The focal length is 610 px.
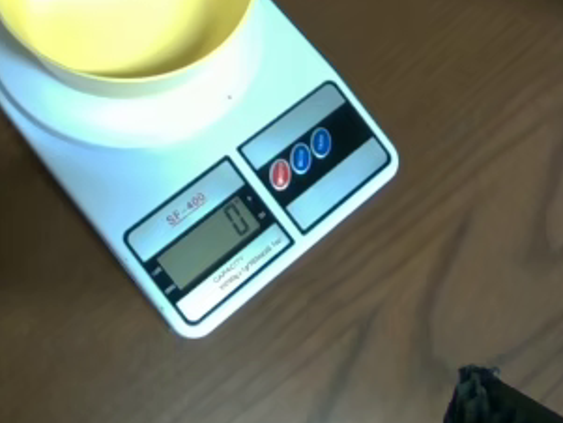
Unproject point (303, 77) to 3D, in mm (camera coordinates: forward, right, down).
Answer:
(327, 11, -71)

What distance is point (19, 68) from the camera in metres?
0.274

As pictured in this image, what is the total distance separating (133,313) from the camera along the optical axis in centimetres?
29.1

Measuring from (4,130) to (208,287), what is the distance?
0.134 metres

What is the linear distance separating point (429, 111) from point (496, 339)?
0.131 meters

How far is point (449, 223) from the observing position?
13.72 inches

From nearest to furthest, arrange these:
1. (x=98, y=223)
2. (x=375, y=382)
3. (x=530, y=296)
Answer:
(x=98, y=223)
(x=375, y=382)
(x=530, y=296)

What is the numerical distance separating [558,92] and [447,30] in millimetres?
76

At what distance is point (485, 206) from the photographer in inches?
14.06

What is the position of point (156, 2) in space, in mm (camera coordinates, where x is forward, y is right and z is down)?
(296, -63, -104)

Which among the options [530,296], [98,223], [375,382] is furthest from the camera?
[530,296]

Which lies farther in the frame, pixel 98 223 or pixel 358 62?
pixel 358 62

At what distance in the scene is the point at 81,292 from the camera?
0.287 metres

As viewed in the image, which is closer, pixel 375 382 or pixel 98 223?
pixel 98 223

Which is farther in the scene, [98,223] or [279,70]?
[279,70]

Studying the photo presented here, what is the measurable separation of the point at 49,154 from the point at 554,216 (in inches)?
10.97

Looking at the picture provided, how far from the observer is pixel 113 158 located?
0.939ft

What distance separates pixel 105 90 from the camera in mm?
251

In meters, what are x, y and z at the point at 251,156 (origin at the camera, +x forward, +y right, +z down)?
(0.308, -0.016, -0.028)

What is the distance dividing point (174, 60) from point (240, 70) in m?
0.034

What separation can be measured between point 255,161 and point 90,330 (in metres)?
0.116

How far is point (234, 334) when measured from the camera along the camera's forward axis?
301mm

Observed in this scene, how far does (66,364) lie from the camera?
10.90 inches
